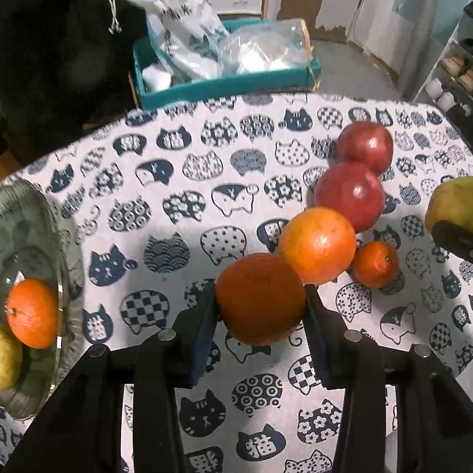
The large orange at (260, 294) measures 0.04 m across.
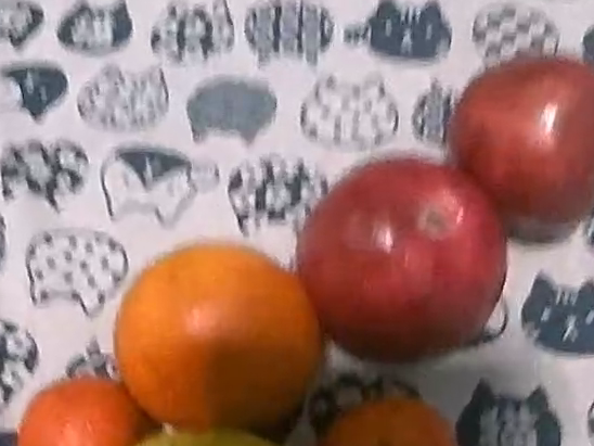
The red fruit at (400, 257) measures 0.07 m across.
